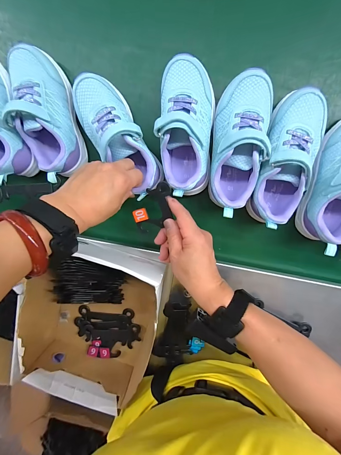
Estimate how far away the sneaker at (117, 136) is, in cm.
33.4
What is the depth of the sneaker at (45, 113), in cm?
34.9
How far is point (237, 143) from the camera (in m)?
0.286
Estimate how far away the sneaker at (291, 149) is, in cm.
31.7
